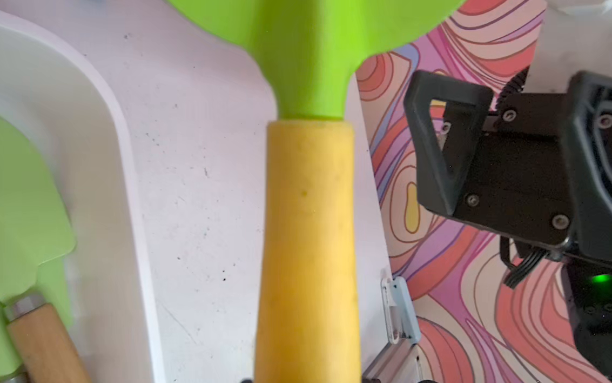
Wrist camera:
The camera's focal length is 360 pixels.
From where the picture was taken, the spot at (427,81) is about 15.6 cm away.
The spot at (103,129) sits 20.1 cm from the camera.
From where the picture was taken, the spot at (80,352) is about 21.3 cm away.
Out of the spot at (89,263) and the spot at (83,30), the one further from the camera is the spot at (83,30).
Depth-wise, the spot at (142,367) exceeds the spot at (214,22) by 12.5 cm.
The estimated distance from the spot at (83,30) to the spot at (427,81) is 24.6 cm.
